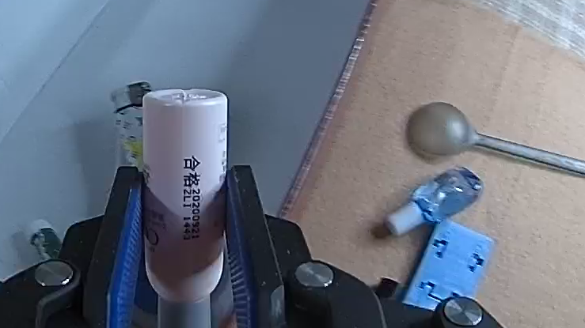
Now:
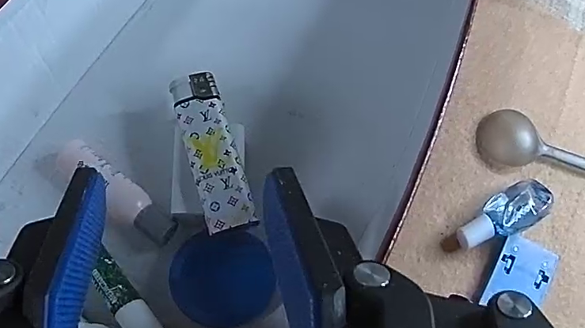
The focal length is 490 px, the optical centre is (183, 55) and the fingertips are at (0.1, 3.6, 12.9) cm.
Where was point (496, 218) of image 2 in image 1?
[425, 205]
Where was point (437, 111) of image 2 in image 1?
[328, 102]
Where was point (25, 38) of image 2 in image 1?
out of view
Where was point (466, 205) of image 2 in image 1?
[396, 194]
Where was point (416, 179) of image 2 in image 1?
[306, 165]
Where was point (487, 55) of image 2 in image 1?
[417, 53]
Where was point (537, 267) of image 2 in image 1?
[470, 251]
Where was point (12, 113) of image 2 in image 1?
out of view
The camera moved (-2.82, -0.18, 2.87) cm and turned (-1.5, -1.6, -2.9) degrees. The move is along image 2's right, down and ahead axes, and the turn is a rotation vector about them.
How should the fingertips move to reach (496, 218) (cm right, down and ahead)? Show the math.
Match in image 1: (425, 205)
Lens distortion: too large to triangulate
Depth by eye: about 20.5 cm
Right of the camera: about 16.2 cm
Down from the camera: about 8.4 cm
Offset = (right, down, depth) - fingertips = (16.2, 8.4, 20.5) - (0.1, 3.6, 12.9) = (16.1, 4.8, 7.6) cm
Is that point where the fingertips would close? no
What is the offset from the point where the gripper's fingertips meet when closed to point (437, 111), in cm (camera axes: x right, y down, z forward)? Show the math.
Match in image 1: (328, 102)
Lens distortion: too large to triangulate
Depth by eye: about 15.2 cm
Right of the camera: about 8.8 cm
Down from the camera: about 1.9 cm
Offset = (right, down, depth) - fingertips = (8.8, 1.9, 15.2) - (0.1, 3.6, 12.9) = (8.7, -1.7, 2.3) cm
Is that point where the fingertips would close? no
